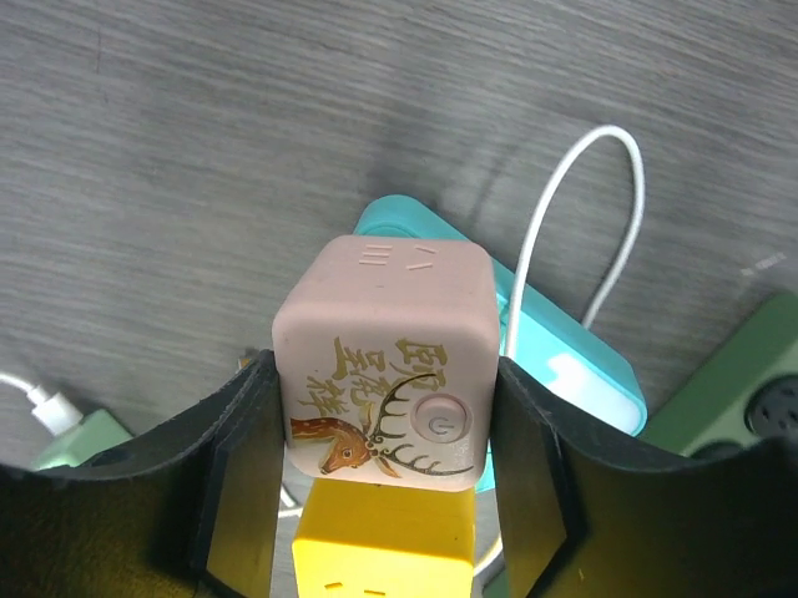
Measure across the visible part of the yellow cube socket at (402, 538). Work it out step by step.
Actual size ≈ 5.7 cm
Endpoints: (294, 538), (474, 538)
Size in pixels = 474 − 294 = 180 px
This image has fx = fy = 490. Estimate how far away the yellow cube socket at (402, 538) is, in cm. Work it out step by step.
Distance from the camera = focal length × actual size ÷ size in pixels = 490 × 5.7 ÷ 180 = 15.5 cm
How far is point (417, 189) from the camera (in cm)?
20.9
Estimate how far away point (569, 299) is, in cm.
23.5
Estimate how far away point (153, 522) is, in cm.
6.1
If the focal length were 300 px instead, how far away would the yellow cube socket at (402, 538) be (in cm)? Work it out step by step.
Distance from the camera = focal length × actual size ÷ size in pixels = 300 × 5.7 ÷ 180 = 9.5 cm
